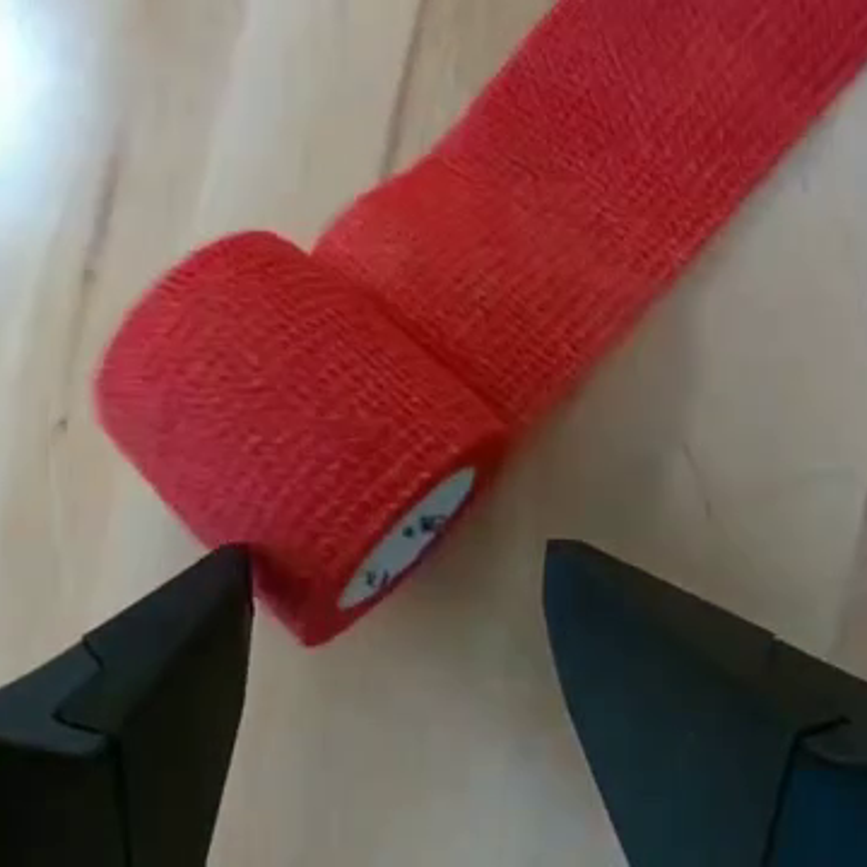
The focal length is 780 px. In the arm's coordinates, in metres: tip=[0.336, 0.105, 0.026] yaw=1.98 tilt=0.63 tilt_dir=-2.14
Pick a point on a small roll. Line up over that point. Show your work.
Small roll: pixel (297, 429)
Spot straight below the gripper: (406, 575)
Gap right in the picture ≈ -0.011 m
Gap up in the picture ≈ 0.020 m
Picture right, in the arm's axes = (cos(yaw), sin(yaw)) = (cos(1.98), sin(1.98)) = (-0.398, 0.917)
Picture up, in the arm's axes = (-sin(yaw), cos(yaw)) = (-0.917, -0.398)
Move = gap right · picture right + gap up · picture up = -0.011 · (-0.398, 0.917) + 0.020 · (-0.917, -0.398) = (-0.014, -0.018) m
New position = tip + move = (0.336, 0.105) + (-0.014, -0.018) = (0.322, 0.087) m
Distance to move = √((-0.014)² + (-0.018)²) = 0.023 m
Already lined up (within 0.02 m)? 0.023 ≥ 0.02, so no
